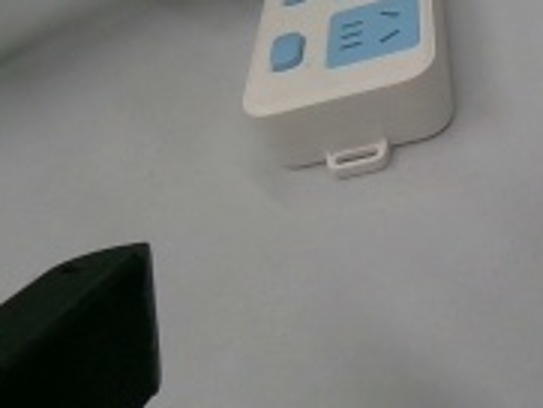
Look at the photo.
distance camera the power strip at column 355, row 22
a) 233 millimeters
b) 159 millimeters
a)
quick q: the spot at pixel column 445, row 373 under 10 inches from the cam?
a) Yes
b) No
a)
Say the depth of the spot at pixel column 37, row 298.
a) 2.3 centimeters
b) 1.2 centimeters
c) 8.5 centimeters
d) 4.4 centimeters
c)
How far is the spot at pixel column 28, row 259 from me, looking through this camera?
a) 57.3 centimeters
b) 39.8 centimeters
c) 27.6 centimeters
c)
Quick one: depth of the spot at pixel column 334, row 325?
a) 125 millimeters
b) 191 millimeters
b)
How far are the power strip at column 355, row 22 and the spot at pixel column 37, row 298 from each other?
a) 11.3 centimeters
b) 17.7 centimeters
b)
